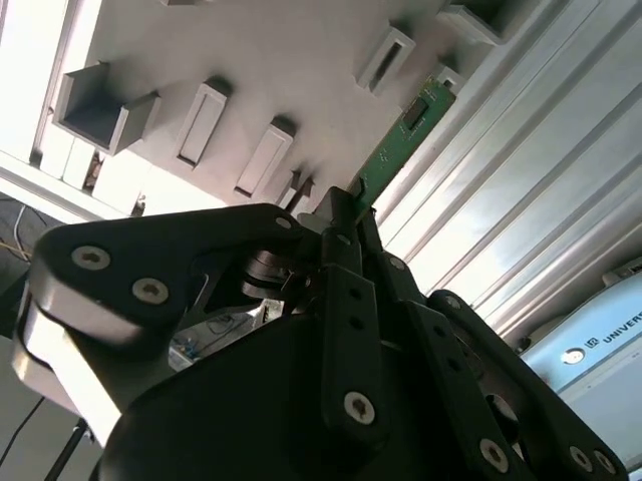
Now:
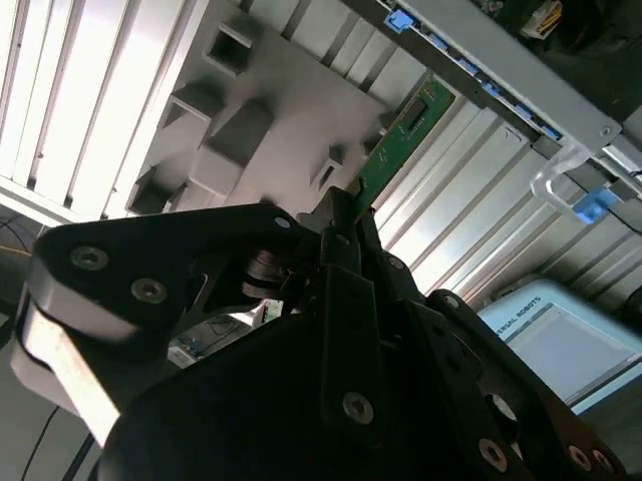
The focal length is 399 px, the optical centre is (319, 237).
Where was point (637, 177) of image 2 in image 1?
out of view
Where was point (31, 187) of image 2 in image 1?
out of view
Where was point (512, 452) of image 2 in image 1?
on the gripper
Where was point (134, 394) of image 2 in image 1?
on the gripper
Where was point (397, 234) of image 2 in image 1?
[481, 177]
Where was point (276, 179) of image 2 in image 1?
[301, 83]
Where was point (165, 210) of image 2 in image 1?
[121, 126]
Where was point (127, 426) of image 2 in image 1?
on the gripper
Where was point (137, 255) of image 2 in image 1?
on the gripper
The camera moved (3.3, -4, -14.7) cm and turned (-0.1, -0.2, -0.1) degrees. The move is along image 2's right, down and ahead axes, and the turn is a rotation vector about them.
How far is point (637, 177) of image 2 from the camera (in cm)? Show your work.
Match in image 1: out of view, so can't triangulate
Depth by eye ~ 21.0 cm
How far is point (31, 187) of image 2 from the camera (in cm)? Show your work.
Match in image 1: out of view, so can't triangulate
Depth by eye ~ 42.6 cm
